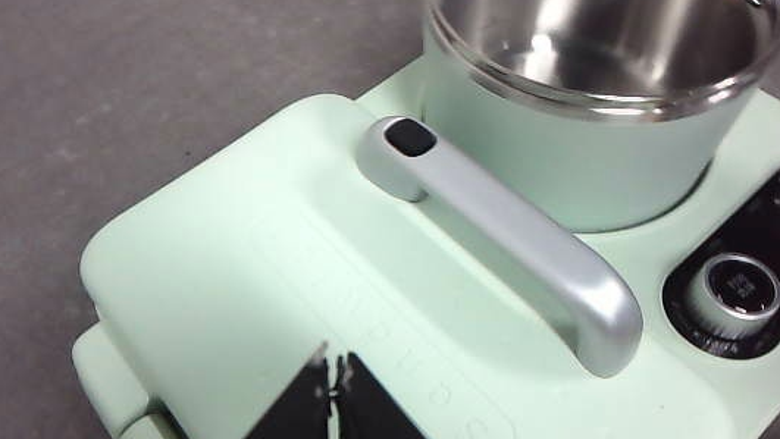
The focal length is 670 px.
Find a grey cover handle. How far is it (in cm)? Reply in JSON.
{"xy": [507, 245], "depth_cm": 25.5}
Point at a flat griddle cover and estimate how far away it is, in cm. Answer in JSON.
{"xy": [278, 304], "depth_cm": 28.7}
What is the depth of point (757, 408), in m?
0.278
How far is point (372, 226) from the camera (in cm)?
30.4
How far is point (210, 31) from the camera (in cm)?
53.3
